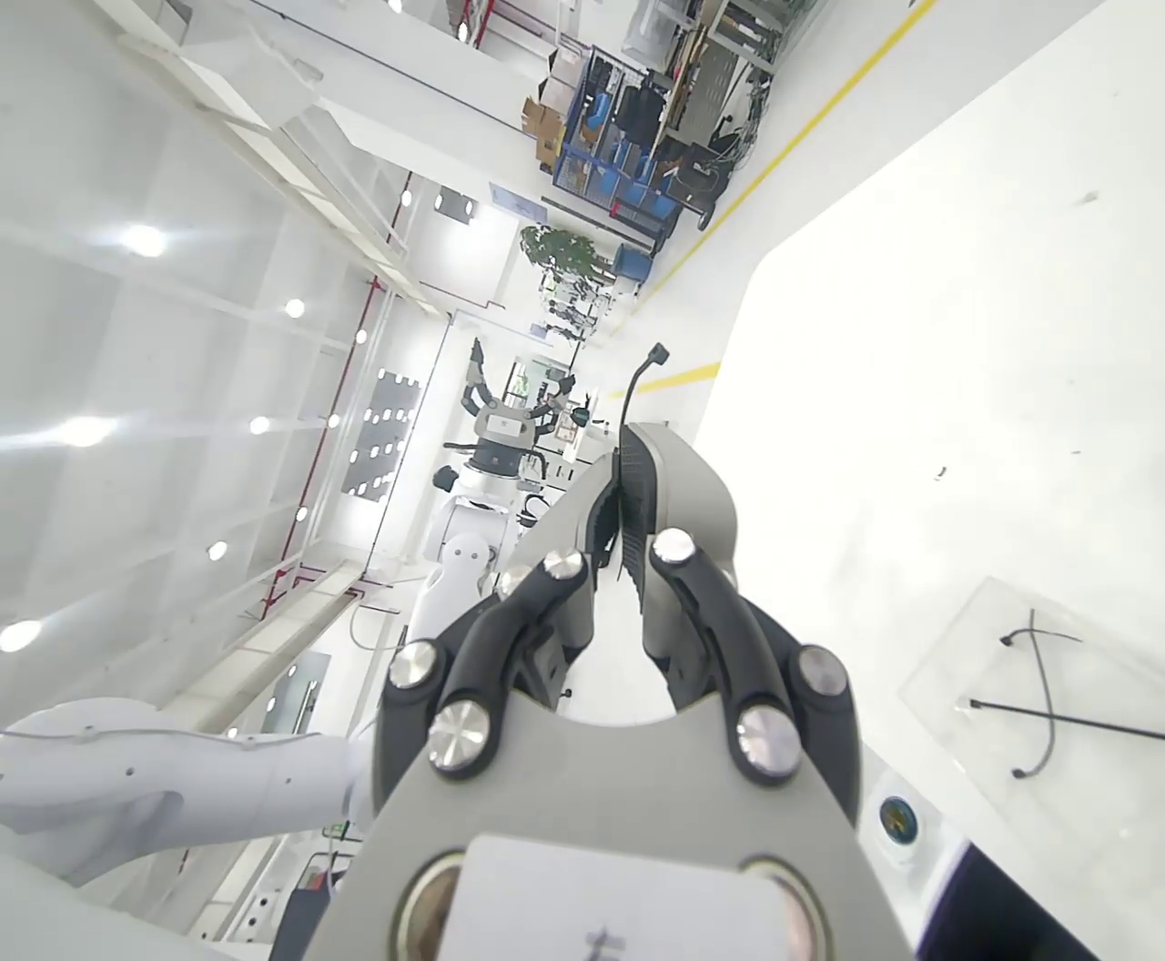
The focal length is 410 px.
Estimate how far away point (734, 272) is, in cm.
267.7
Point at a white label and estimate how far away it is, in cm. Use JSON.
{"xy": [528, 899], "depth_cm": 4.3}
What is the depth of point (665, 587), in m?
0.083
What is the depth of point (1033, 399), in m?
0.269
